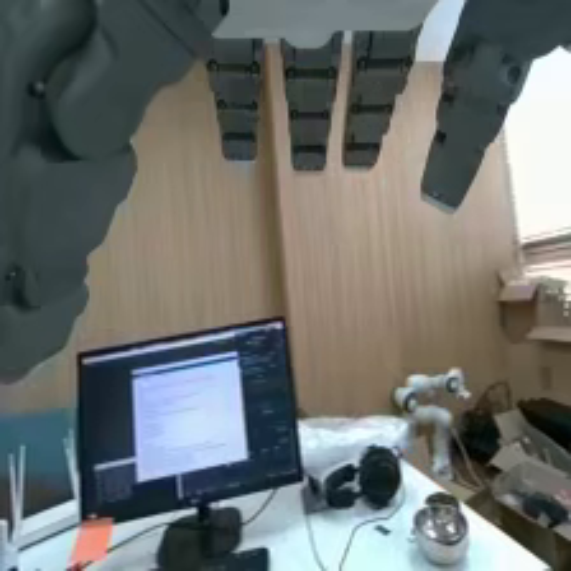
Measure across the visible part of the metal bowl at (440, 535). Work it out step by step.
Physical size ≈ 10.3 cm
Opposite edges: (416, 535), (467, 535)
Size in pixels = 467 − 416 = 51 px
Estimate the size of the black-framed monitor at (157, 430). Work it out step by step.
Physical size ≈ 53.2 cm
Opposite edges: (80, 437), (294, 418)
Size in pixels = √((294 − 80)² + (437 − 418)²) = 215 px
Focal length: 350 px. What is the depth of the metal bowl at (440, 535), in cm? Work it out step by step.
Distance from the camera = focal length × physical size / size in pixels = 350 × 10.3 / 51 = 70.7 cm
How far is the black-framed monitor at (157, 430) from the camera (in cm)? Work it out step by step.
Distance from the camera = focal length × physical size / size in pixels = 350 × 53.2 / 215 = 86.6 cm
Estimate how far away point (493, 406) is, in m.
3.00
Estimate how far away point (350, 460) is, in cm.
103.4
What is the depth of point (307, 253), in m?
2.66
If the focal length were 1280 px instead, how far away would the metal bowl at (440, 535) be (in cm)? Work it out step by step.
Distance from the camera = focal length × physical size / size in pixels = 1280 × 10.3 / 51 = 258.5 cm
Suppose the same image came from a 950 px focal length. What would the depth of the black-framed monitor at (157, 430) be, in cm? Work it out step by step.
Distance from the camera = focal length × physical size / size in pixels = 950 × 53.2 / 215 = 235.1 cm
